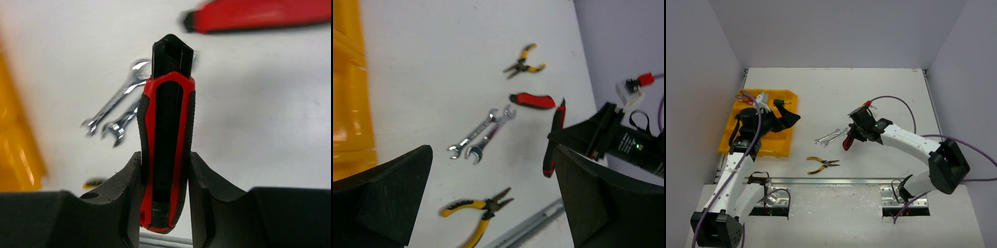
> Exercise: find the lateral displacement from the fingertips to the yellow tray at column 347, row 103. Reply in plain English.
Probably 17.7cm to the left.
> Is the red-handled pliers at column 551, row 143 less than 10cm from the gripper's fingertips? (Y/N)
N
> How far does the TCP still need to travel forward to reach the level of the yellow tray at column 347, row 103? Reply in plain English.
The yellow tray at column 347, row 103 is 9.1cm ahead.
